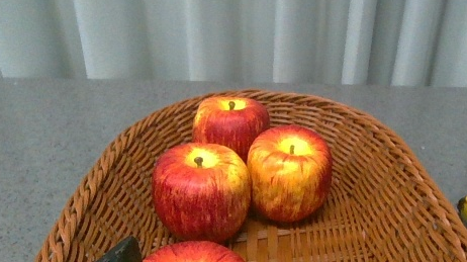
fingertip aim correction toward the wicker basket at pixel (388, 242)	Right by 0.08 metres / down by 0.12 metres
